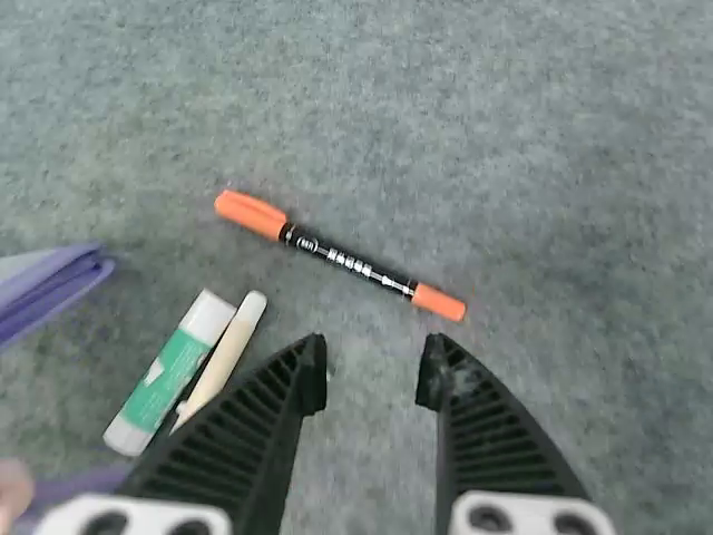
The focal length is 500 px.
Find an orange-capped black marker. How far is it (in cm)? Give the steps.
Pixel: (335, 254)
Edges: (217, 197), (466, 310)
Size in the image = √((466 - 217)² + (310 - 197)²) = 273 px
Actual size ≈ 13.9 cm
Depth = focal length × actual size / size in the image = 500 × 13.9 / 273 = 25.5 cm
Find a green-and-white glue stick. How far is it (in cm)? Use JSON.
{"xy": [168, 373], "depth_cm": 23.3}
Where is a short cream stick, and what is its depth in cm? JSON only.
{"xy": [228, 349], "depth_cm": 24.1}
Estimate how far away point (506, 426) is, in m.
0.096
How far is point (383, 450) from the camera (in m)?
0.234
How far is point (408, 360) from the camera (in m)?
0.243
